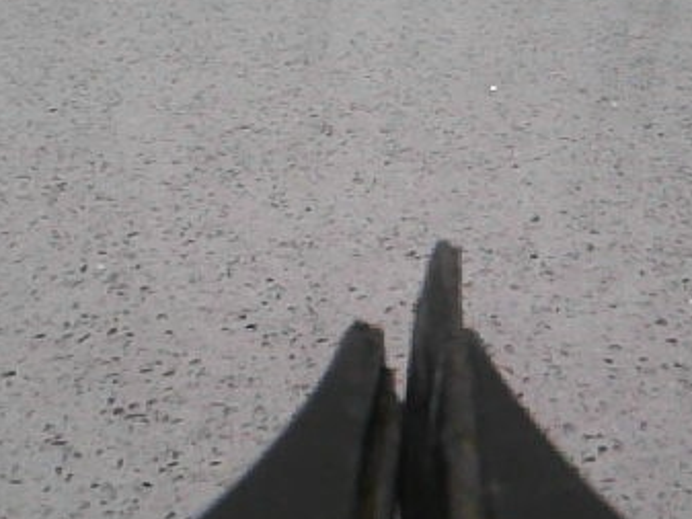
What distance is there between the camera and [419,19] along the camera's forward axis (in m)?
0.436

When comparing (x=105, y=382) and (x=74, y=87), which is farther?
(x=74, y=87)

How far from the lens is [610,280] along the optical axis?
0.860 feet

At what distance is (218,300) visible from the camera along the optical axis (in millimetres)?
259

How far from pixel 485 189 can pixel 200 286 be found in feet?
0.307

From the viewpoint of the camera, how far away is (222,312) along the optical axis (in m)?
0.254

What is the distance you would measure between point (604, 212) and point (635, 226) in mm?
11

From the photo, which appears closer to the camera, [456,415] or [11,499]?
[456,415]

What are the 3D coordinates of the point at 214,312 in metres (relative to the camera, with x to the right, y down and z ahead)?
(-0.032, 0.013, 0.254)

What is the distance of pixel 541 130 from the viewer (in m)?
0.338

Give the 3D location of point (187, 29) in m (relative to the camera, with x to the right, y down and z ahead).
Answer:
(-0.067, -0.098, 0.428)

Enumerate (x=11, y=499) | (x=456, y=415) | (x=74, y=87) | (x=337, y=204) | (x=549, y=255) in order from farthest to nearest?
(x=74, y=87) → (x=337, y=204) → (x=549, y=255) → (x=11, y=499) → (x=456, y=415)

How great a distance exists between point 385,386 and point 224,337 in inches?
5.38

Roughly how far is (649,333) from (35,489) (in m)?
0.141

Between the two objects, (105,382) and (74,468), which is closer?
(74,468)

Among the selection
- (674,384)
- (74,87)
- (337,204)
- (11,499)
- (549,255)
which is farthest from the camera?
(74,87)

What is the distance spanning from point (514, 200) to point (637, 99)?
0.093 metres

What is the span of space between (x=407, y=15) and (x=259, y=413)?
0.868 feet

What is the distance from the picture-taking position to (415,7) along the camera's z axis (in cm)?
45.0

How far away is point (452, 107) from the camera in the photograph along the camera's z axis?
14.00 inches

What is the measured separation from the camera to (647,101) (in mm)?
358

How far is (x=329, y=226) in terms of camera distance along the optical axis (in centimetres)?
28.8

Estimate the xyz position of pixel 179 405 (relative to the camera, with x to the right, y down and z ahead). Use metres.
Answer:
(-0.036, 0.031, 0.226)
